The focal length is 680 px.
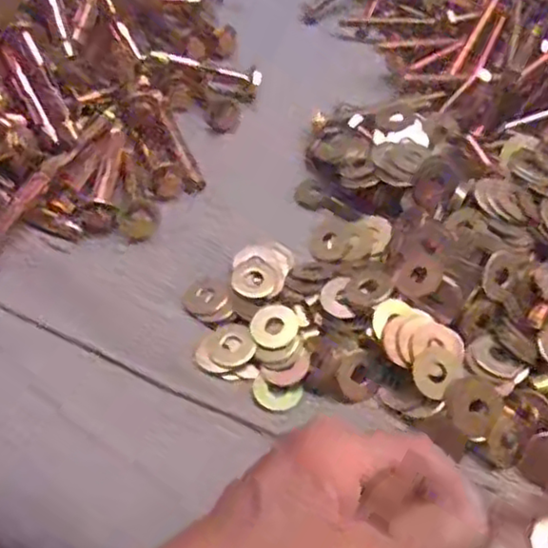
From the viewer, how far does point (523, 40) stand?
36.2cm

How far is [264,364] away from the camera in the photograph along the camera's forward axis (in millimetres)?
294

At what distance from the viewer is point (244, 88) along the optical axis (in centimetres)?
39.5

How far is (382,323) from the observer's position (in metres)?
0.278

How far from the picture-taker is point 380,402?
0.918 ft

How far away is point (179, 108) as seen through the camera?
0.374 metres

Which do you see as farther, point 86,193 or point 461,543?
point 86,193

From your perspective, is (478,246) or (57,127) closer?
(478,246)

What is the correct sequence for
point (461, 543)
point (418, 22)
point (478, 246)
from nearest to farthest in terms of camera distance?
point (461, 543), point (478, 246), point (418, 22)

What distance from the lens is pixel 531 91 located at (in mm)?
340

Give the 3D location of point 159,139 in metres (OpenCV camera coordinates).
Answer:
(-0.060, -0.070, 0.359)

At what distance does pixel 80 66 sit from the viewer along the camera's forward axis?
0.365 metres

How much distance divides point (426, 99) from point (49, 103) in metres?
0.197

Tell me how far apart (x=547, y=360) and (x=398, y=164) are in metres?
0.117

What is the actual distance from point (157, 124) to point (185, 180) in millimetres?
37

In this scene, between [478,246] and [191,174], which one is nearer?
[478,246]

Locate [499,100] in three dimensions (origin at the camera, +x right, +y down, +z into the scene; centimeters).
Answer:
(11.5, -8.8, 34.5)

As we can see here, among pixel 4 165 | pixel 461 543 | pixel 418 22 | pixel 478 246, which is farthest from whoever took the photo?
pixel 418 22

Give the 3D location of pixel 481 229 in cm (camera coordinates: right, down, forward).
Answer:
(9.1, -1.9, 29.6)

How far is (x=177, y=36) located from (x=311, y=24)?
0.088 meters

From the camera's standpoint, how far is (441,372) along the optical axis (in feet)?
0.896

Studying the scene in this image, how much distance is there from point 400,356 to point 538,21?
0.214 metres

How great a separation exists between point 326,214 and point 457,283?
0.084 meters
